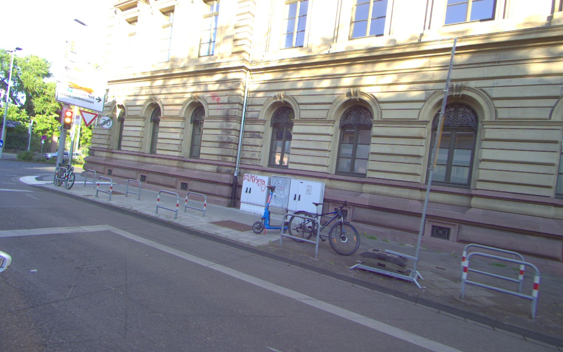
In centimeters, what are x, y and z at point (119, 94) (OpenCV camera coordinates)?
(-925, -485, 1640)

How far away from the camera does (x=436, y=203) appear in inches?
336

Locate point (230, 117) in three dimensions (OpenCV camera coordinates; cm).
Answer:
(-216, -265, 1203)

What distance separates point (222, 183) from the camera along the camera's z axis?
39.1 feet

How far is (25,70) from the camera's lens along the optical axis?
61.8 meters

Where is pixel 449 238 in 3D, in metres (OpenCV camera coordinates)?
(4.73, 1.50, 8.24)

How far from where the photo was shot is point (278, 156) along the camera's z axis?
470 inches

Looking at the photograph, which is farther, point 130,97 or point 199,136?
point 130,97

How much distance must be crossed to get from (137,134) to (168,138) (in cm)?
258

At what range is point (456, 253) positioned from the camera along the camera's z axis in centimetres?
785

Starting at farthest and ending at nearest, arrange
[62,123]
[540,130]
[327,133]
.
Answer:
[62,123] → [327,133] → [540,130]

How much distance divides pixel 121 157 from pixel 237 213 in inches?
370

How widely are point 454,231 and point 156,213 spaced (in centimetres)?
856

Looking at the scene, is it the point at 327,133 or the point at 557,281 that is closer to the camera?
the point at 557,281

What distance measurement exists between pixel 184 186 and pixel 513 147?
1214 centimetres

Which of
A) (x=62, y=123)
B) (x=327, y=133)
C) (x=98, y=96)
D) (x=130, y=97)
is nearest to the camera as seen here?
(x=327, y=133)

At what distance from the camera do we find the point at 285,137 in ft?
38.7

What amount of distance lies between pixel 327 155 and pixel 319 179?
84 cm

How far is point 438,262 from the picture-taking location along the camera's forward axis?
6672mm

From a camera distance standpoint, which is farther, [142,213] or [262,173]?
[262,173]

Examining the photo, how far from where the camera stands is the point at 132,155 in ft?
50.6

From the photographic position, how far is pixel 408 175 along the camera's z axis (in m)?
8.79

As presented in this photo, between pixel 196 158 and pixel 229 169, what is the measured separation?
272 cm
